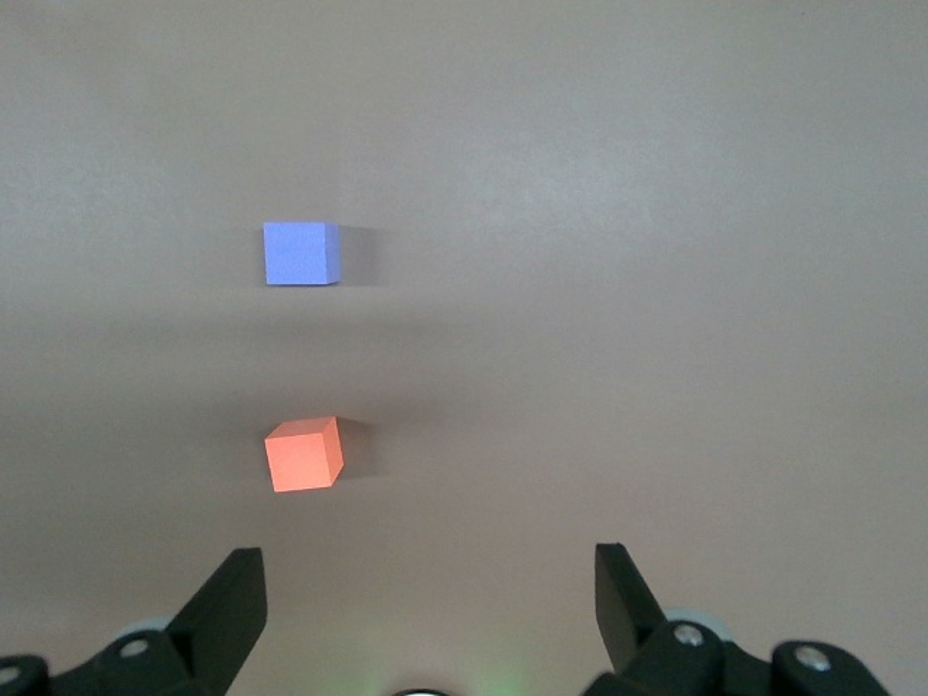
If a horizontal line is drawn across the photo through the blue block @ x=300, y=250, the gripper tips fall below it.
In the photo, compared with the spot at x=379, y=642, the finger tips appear higher.
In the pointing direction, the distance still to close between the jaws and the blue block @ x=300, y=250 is 40.2 centimetres.
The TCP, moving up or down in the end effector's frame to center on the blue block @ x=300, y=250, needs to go 11.2 centimetres up.
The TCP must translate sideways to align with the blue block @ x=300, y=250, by 14.9 centimetres left.
